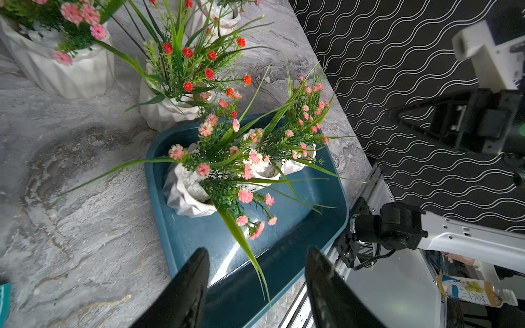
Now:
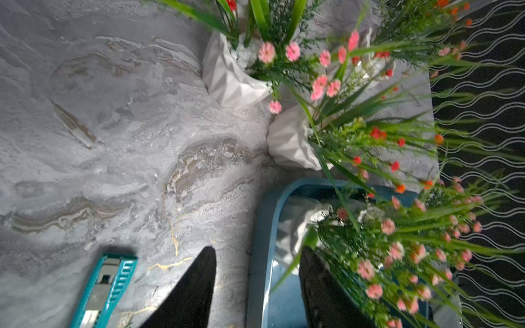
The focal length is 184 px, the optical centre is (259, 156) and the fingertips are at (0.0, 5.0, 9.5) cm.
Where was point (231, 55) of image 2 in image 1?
[20, 32]
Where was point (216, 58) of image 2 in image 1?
[10, 43]
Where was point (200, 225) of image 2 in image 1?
[89, 220]
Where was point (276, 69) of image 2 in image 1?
[75, 33]
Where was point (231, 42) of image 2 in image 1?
[25, 23]
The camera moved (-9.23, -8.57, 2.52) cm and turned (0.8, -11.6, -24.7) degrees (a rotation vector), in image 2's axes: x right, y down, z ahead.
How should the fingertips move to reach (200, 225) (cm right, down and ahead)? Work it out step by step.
Same point in image 1: (89, 220)
Lens distortion: small
Without the rotation = (89, 220) rotated by (-0.8, 11.6, 24.7) degrees = (138, 154)
Parallax in y = 154 − 225 = -71 px
Pixels from centre = 154 − 156 = -2 px
Depth = (focal length × move down − pixels from centre × move ahead) / parallax = (184 × (-8.57) − (-2) × 2.52) / (-71) = (-1576.88 − (-5.04)) / (-71) = -1571.84 / (-71) = 22.1 cm
Right of the camera ≈ -7.1 cm
Down from the camera ≈ 7.8 cm
Offset = (right, down, depth) − fingertips = (-7.1, 7.8, 22.1) − (0.0, 5.0, 9.5) = (-7.1, 2.8, 12.6) cm
Between the fingers? no
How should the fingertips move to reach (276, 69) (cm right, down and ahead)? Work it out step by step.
Same point in image 1: (75, 33)
Lens distortion: small
Without the rotation = (75, 33) rotated by (-0.8, 11.6, 24.7) degrees = (193, 3)
Parallax in x = 193 − 276 = -83 px
Pixels from centre = 193 − 259 = -66 px
Depth = (focal length × move right − pixels from centre × move ahead) / parallax = (184 × (-9.23) − (-66) × 2.52) / (-83) = (-1698.32 − (-166.32)) / (-83) = -1532 / (-83) = 18.5 cm
Right of the camera ≈ 1.7 cm
Down from the camera ≈ -8.2 cm
Offset = (right, down, depth) − fingertips = (1.7, -8.2, 18.5) − (0.0, 5.0, 9.5) = (1.7, -13.2, 9.0) cm
Between the fingers? no
